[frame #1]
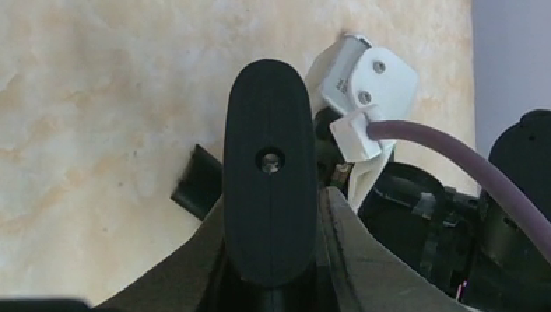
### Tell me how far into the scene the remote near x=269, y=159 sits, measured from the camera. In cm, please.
10.0

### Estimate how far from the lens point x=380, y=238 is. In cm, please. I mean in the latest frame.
31.3

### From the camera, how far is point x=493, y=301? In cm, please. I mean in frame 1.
29.2

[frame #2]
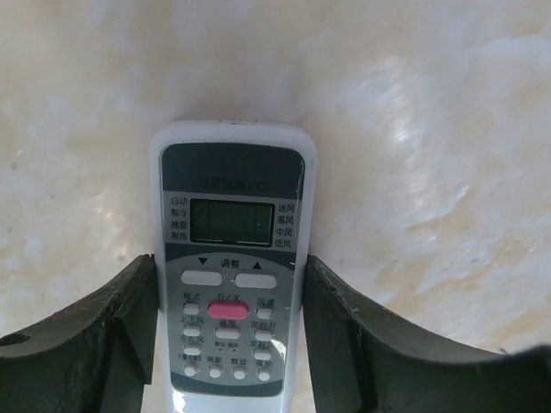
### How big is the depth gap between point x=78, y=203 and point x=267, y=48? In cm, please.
2.0

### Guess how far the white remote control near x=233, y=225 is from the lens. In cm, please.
12.7

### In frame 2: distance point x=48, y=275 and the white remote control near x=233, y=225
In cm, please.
9.2

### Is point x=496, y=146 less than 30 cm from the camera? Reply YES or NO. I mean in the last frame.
YES

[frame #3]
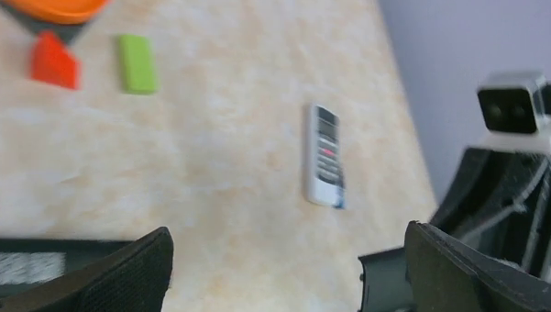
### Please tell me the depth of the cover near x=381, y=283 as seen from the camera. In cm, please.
20.6

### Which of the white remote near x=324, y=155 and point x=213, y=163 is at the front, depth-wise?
point x=213, y=163

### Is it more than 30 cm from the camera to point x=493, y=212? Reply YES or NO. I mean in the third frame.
NO

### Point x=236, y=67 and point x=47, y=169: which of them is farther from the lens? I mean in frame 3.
point x=236, y=67

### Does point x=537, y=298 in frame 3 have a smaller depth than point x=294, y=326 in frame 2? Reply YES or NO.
YES

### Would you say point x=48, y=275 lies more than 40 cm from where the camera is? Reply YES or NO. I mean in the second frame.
NO

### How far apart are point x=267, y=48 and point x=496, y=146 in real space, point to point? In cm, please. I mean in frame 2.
8.3

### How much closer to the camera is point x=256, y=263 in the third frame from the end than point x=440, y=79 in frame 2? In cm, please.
3.4

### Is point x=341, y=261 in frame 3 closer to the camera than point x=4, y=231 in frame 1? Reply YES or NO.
NO

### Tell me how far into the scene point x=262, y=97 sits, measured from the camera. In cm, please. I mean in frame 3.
48.2

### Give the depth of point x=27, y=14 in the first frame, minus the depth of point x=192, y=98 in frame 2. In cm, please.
16.0

